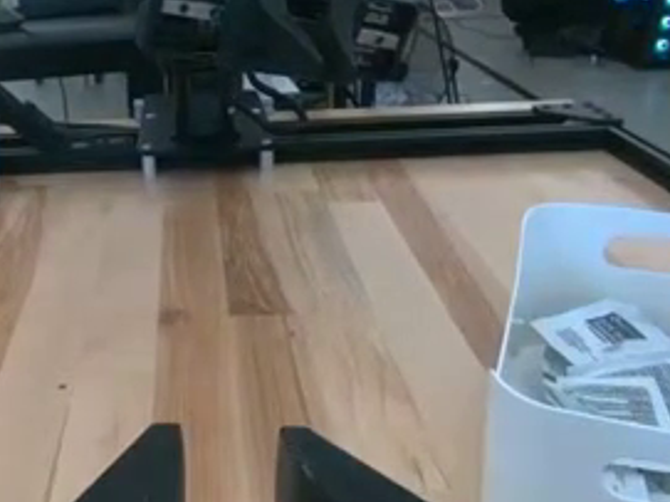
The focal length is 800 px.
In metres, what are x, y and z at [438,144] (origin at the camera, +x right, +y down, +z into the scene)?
(0.091, -0.098, 0.803)

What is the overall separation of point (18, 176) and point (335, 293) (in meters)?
0.345

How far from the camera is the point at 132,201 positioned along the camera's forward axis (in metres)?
0.657

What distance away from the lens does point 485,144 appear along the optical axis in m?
0.812

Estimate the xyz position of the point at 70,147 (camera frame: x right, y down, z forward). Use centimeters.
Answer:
(-24.9, -9.9, 73.6)

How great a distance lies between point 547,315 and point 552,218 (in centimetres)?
4.9

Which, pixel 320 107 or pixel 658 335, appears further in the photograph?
pixel 320 107

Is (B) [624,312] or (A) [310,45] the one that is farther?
(A) [310,45]

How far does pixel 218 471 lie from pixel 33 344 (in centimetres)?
15.4

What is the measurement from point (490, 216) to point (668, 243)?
21.5 centimetres

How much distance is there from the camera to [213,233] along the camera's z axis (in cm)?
60.4

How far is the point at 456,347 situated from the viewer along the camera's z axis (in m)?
0.470

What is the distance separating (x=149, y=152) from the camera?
2.361 feet

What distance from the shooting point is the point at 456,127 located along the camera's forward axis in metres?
0.847

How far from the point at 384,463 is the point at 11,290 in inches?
10.76

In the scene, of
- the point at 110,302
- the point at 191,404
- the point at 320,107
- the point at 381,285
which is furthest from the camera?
the point at 320,107

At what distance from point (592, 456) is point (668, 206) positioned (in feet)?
1.467

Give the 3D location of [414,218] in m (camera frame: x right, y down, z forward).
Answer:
(0.056, -0.024, 0.650)

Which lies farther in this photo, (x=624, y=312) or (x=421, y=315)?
(x=421, y=315)

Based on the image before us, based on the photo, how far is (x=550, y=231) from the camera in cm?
44.3

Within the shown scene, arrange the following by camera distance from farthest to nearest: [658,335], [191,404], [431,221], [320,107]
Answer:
[320,107], [431,221], [658,335], [191,404]

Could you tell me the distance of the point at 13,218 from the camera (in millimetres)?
608

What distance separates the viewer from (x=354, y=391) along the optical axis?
1.381 ft
